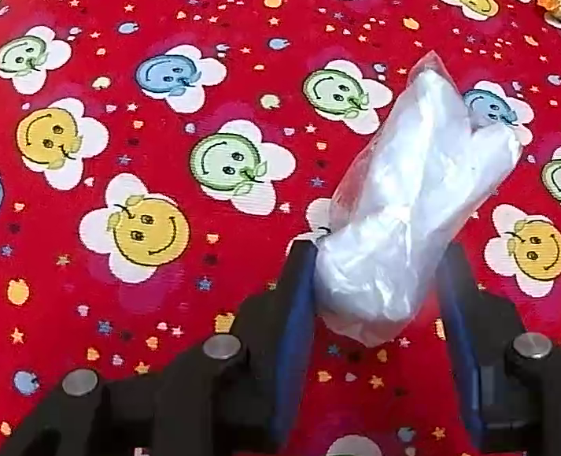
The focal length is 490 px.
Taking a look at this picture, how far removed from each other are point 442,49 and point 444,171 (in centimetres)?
14.1

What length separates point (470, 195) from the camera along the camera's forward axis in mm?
110

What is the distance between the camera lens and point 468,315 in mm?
88

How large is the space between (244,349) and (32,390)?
3.88 inches

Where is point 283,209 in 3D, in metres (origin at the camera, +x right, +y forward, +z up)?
(0.001, 0.174, 0.006)

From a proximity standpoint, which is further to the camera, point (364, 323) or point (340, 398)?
point (340, 398)

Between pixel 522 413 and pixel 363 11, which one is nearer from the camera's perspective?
pixel 522 413

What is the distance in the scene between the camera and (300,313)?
3.74 inches

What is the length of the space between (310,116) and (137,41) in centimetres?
8.7

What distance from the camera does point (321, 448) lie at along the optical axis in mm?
140

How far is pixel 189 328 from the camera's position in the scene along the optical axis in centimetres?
15.2

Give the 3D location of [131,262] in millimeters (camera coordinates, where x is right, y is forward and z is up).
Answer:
(-51, 159, -13)

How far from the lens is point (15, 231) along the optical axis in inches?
6.18

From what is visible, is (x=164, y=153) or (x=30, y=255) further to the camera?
(x=164, y=153)

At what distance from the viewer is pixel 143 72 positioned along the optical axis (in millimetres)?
194

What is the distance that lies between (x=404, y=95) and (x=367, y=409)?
9.7 centimetres

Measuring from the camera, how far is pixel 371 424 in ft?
0.472

